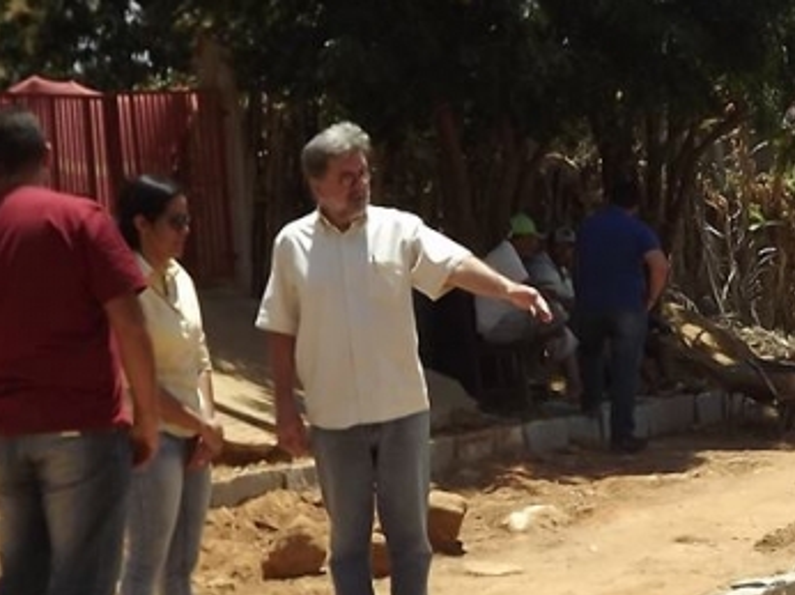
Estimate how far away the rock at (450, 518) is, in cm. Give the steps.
Endpoints: (447, 491), (447, 553)
Actual size ≈ 29.3 cm
Size in the image = 553 - 491 = 62 px
Focal length ≈ 2260 px
Distance from the camera = focal length * actual size / size in the image = 2260 * 29.3 / 62 = 1068.0 cm
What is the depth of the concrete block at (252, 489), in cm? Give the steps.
Endpoints: (210, 498), (285, 476)
Actual size ≈ 39.0 cm
Size in the image = sqrt((285 - 210)^2 + (498 - 476)^2) = 78 px
Distance from the camera = focal length * actual size / size in the image = 2260 * 39.0 / 78 = 1130.0 cm
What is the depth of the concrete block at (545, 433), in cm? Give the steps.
Endpoints: (523, 436), (569, 436)
Actual size ≈ 29.3 cm
Size in the image = 569 - 523 = 46 px
Distance from the camera = focal length * actual size / size in the image = 2260 * 29.3 / 46 = 1439.5 cm
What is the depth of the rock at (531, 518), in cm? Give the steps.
Endpoints: (501, 525), (565, 511)
Actual size ≈ 34.1 cm
Size in the image = sqrt((565 - 501)^2 + (525 - 511)^2) = 66 px
Distance from the camera = focal length * actual size / size in the image = 2260 * 34.1 / 66 = 1167.7 cm
